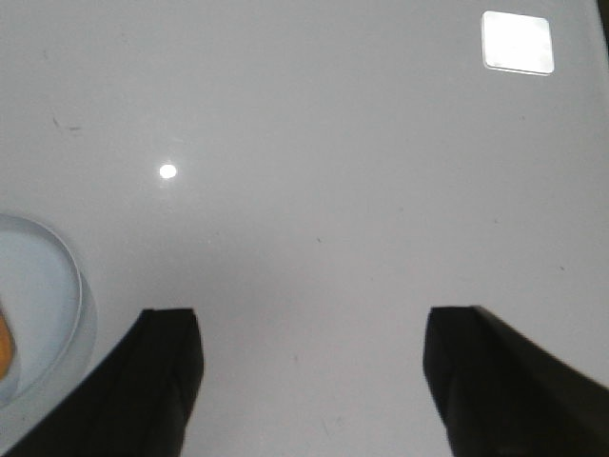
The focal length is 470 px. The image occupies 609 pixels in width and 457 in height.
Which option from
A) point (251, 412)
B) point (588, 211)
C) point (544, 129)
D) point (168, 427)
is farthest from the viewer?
point (544, 129)

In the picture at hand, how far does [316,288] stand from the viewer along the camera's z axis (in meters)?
0.435

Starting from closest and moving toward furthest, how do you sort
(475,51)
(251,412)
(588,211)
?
(251,412), (588,211), (475,51)

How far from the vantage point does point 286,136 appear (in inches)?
19.68

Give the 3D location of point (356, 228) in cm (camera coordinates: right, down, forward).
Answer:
(5.5, 1.1, 46.3)

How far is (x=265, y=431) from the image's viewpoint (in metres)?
0.383

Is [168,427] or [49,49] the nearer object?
[168,427]

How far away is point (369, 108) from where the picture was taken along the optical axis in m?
0.526

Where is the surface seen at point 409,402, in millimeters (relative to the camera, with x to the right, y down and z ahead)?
(93, 158, 403)

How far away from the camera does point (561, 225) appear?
0.488 m

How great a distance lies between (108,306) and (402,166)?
12.51 inches

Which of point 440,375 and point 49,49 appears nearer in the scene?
point 440,375

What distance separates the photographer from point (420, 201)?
0.483 m

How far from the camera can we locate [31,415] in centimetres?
37.2

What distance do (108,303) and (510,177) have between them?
16.56 inches

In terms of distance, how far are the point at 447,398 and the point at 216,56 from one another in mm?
506

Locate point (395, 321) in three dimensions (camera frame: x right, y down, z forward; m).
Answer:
(0.086, 0.095, 0.430)

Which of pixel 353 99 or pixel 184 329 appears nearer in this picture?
pixel 184 329

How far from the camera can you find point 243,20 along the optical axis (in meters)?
0.560

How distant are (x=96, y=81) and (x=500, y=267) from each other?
0.458 meters

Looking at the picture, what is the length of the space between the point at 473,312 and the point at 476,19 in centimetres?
59.0

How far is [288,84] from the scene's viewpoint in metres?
0.529

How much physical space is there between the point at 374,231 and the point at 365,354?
118 millimetres
